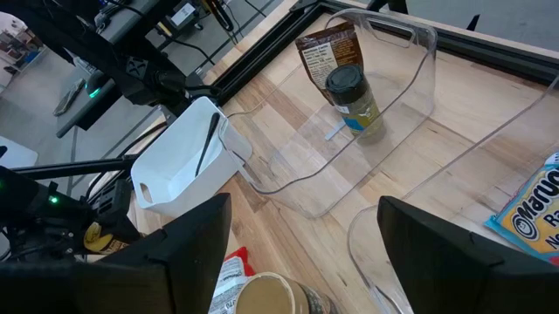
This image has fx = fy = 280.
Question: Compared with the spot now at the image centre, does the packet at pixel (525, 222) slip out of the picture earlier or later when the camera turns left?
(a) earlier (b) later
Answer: a

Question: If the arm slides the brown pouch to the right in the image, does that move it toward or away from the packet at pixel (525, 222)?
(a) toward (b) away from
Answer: a

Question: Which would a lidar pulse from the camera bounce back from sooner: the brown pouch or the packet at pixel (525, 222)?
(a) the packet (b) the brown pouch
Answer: a

